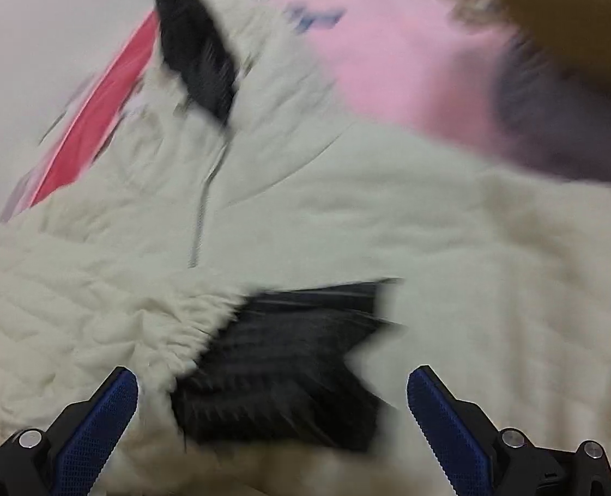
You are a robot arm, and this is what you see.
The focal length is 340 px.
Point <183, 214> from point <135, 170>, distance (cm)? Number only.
7.3
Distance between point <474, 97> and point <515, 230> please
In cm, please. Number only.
19.5
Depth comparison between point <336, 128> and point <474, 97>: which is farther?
point <474, 97>
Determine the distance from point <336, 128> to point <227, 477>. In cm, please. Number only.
24.0
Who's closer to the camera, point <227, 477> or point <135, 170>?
point <227, 477>
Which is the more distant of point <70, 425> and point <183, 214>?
point <183, 214>
